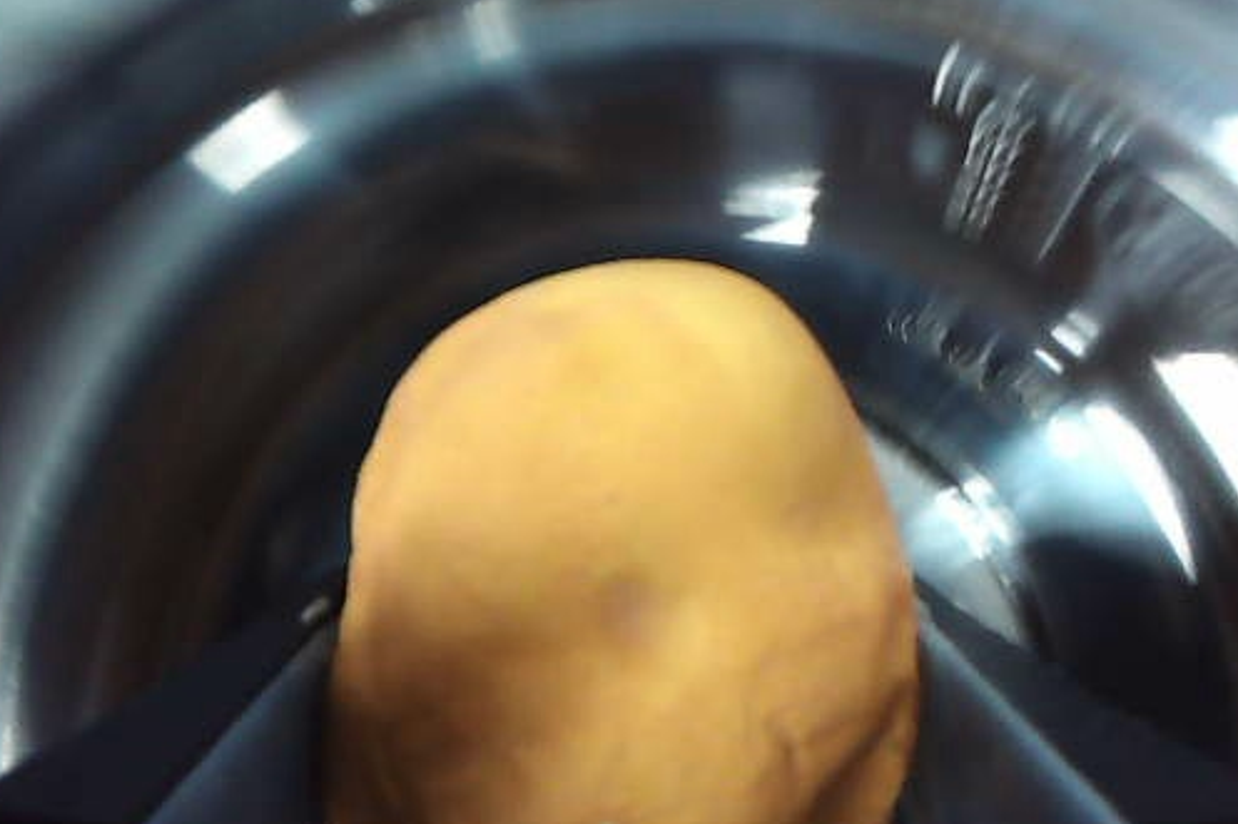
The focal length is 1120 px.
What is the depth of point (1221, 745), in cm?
17.1
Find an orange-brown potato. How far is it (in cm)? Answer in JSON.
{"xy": [626, 663], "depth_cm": 9.0}
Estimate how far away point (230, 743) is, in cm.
9.2
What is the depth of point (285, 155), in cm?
17.3
